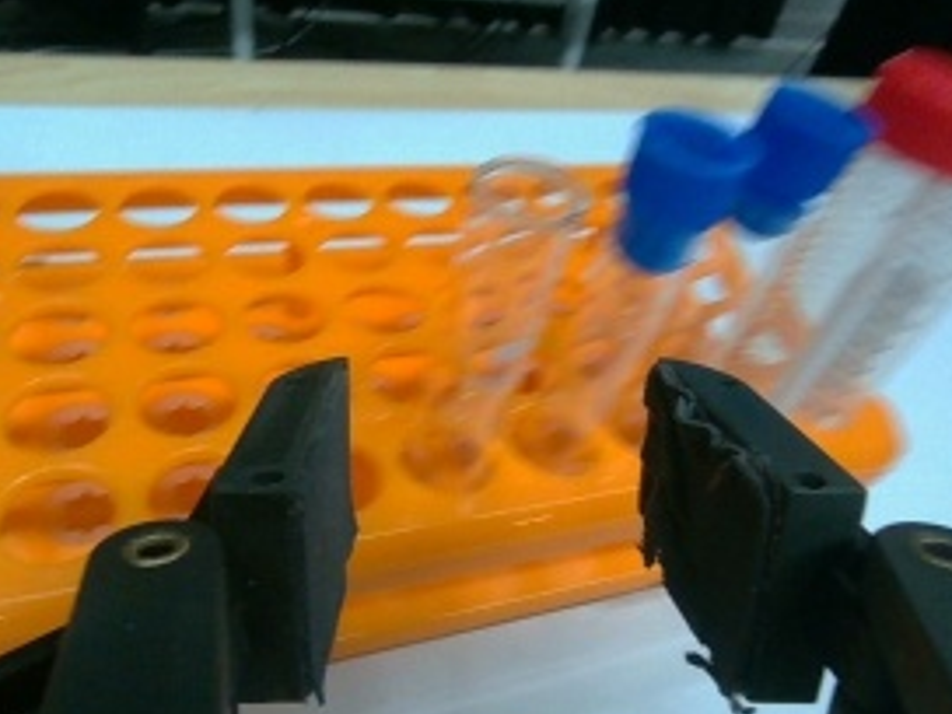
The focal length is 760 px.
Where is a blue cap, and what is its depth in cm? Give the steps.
Pixel: (810, 131)
Edges: (753, 128), (822, 187)
Size in pixels = sqrt((822 - 753)^2 + (187 - 128)^2) = 91 px
Physical size ≈ 1.3 cm
Distance from the camera = focal length * physical size / size in pixels = 760 * 1.3 / 91 = 10.9 cm
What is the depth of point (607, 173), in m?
0.237
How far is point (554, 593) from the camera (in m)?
0.162
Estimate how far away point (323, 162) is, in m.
0.307
